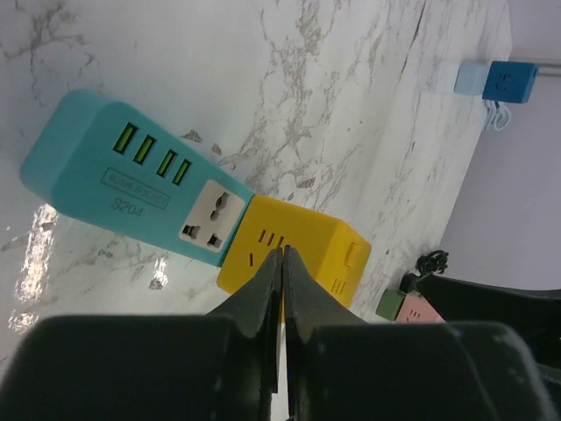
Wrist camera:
### Considering only width, is the teal USB socket block @ (x=102, y=162) too wide to pass between fingers opened to 1 in? Return a boolean.
true

### The yellow plug doesn't move. Which way, right or left, does the teal USB socket block @ (x=102, y=162) need to travel in the image to reach it?
right

### Is the yellow plug located up or down from the teal USB socket block @ (x=102, y=162), as seen in the picture?
down

